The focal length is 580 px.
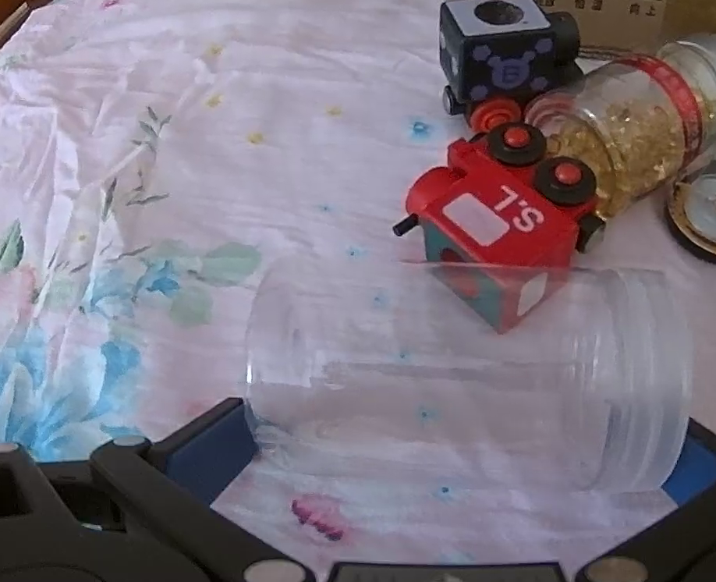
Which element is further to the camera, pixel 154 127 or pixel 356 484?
pixel 154 127

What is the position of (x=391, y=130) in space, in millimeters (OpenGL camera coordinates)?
(12, 62, -218)

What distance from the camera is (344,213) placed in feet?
0.643

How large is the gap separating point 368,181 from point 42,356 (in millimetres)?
130

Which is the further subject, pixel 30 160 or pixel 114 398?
pixel 30 160

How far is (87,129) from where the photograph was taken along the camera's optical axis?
23.8cm

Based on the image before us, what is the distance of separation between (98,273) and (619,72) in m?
0.187

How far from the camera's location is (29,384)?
0.169 meters

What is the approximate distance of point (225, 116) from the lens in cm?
23.1

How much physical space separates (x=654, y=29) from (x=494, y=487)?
0.209 metres

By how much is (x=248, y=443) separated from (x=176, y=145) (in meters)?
0.139

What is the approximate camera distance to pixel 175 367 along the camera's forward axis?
0.166 m

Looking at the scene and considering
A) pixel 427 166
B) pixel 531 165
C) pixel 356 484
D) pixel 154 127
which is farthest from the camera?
pixel 154 127

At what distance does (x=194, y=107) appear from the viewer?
238mm

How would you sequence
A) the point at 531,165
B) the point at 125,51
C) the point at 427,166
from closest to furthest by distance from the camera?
the point at 531,165, the point at 427,166, the point at 125,51

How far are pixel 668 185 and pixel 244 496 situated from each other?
0.168 metres

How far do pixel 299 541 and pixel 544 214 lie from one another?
0.107 m

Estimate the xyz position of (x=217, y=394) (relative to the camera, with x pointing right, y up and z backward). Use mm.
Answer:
(-40, -29, -161)

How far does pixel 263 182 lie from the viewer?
207mm

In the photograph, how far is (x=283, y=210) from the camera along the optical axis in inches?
7.83

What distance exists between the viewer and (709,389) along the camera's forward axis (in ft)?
0.464

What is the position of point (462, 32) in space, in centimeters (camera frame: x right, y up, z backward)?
(3.2, 8.4, -17.4)

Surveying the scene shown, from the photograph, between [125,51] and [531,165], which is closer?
[531,165]
